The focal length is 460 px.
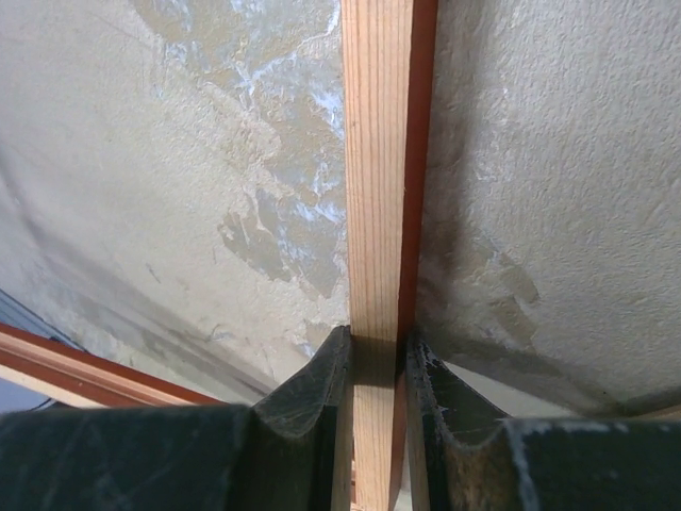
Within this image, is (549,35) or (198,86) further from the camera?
(198,86)

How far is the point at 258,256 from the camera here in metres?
0.183

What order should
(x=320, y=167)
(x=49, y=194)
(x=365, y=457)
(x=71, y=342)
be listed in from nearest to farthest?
(x=320, y=167)
(x=365, y=457)
(x=49, y=194)
(x=71, y=342)

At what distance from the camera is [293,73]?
13.0 cm

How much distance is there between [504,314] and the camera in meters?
0.122

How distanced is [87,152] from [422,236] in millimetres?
181

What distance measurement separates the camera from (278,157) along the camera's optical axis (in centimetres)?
14.9

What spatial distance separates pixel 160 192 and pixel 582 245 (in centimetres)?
17.1

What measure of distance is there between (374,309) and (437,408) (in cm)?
4.7

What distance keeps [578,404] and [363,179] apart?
0.278 ft

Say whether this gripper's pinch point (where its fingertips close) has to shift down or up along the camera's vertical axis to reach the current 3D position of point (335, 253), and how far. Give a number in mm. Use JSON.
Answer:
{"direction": "up", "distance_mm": 29}

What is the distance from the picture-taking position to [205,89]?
0.156 m

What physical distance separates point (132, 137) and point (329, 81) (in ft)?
0.366

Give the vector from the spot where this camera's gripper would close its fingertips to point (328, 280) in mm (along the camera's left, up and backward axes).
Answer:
(18, 19, -16)

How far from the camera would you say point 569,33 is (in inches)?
3.27

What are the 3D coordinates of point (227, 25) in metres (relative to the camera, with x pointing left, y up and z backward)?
(0.032, 0.066, -0.137)

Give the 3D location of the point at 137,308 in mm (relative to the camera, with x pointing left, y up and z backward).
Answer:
(121, -32, -291)

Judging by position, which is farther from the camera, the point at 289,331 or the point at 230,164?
the point at 289,331

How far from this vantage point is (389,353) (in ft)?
0.430

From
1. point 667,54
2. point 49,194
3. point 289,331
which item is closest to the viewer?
point 667,54

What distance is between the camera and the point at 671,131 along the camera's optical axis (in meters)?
0.079

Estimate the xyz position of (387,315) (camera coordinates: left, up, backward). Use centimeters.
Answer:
(-1.3, -1.6, -12.4)

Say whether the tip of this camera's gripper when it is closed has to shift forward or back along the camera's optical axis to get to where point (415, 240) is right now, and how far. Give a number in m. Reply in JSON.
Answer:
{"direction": "back", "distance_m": 0.024}

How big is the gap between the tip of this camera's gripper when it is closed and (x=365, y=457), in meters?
0.046

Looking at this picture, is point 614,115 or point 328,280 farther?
point 328,280

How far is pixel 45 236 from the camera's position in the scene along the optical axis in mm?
332

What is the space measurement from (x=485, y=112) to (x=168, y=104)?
4.74 inches
